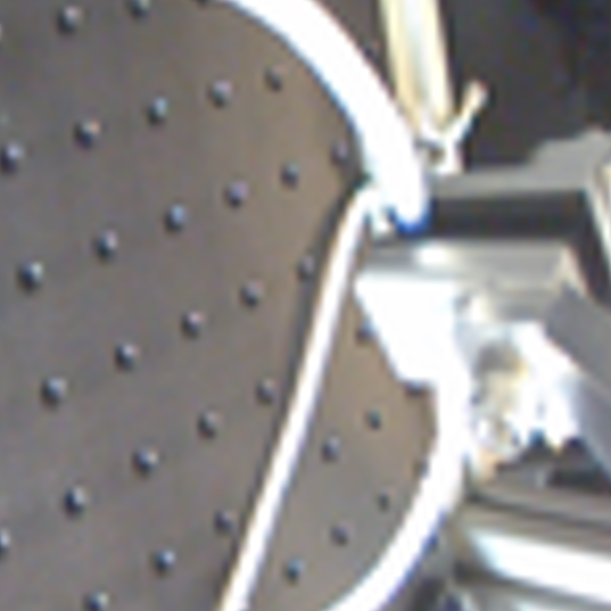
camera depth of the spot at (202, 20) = 262 millimeters
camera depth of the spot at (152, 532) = 252 millimeters
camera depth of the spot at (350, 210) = 306 millimeters
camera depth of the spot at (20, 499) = 221 millimeters
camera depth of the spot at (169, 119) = 254 millimeters
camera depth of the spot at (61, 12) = 228 millimeters
